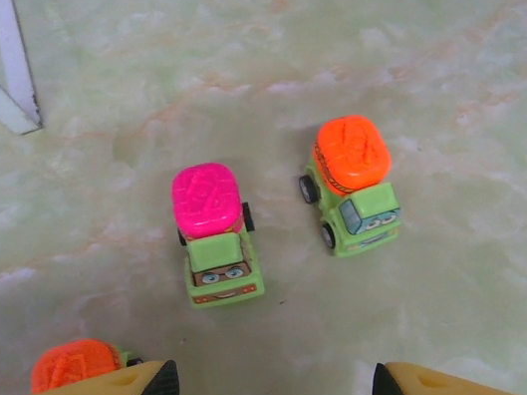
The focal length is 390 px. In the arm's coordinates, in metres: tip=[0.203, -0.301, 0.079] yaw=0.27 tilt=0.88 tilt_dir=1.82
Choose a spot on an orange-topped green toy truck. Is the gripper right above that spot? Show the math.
Orange-topped green toy truck: pixel (346, 170)
Going straight down, the gripper lands at: (272, 367)
Gap right in the picture: about 0.026 m
Gap up in the picture: about 0.068 m
Picture right, in the arm's axes = (cos(yaw), sin(yaw)) = (cos(0.27), sin(0.27)) = (0.964, 0.267)
Picture up, in the arm's axes = (-sin(yaw), cos(yaw)) = (-0.267, 0.964)
Move = gap right * picture right + gap up * picture up = 0.026 * (0.964, 0.267) + 0.068 * (-0.267, 0.964) = (0.007, 0.072) m
Target = tip + move = (0.203, -0.301) + (0.007, 0.072) = (0.210, -0.229) m
Distance to move = sqrt(0.007^2 + 0.072^2) = 0.072 m
Lined up (within 0.02 m)? 0.072 >= 0.02, so no
